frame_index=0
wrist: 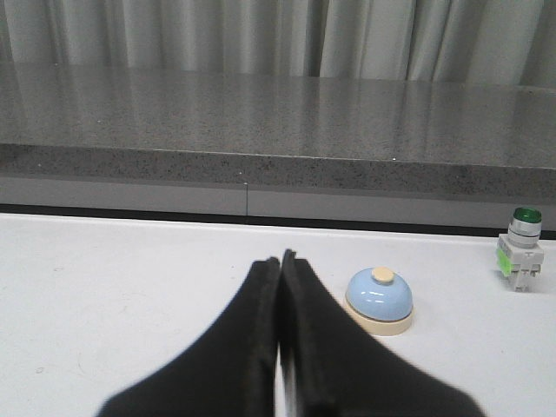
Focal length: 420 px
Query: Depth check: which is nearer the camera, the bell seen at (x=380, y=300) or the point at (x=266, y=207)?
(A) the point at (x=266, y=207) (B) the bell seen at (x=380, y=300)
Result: B
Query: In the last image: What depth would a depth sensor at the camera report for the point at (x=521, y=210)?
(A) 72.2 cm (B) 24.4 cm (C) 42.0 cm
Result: C
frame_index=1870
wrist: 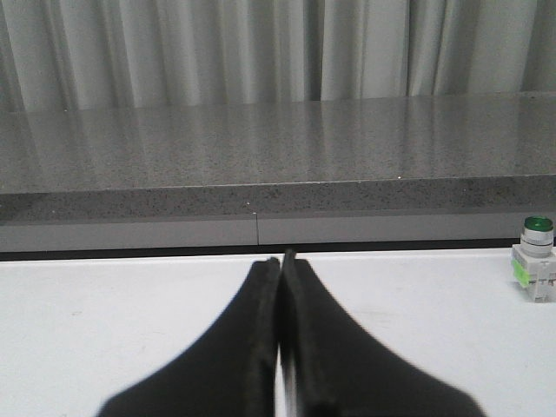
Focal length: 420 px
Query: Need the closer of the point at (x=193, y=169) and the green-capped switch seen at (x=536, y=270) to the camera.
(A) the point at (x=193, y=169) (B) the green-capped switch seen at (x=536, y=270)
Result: B
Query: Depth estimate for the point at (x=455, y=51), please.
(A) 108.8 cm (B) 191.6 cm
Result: A
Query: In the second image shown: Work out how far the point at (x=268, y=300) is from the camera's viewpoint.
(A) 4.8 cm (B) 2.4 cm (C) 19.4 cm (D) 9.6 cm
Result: D
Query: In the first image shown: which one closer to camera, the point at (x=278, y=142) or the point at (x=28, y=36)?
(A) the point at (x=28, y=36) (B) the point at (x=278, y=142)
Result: B
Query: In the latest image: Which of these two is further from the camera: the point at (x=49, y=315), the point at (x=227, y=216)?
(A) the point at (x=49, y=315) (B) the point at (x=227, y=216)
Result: B
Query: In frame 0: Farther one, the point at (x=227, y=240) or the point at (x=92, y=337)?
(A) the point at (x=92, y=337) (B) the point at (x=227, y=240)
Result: B
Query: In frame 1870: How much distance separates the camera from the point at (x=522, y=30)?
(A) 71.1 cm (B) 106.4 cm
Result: B
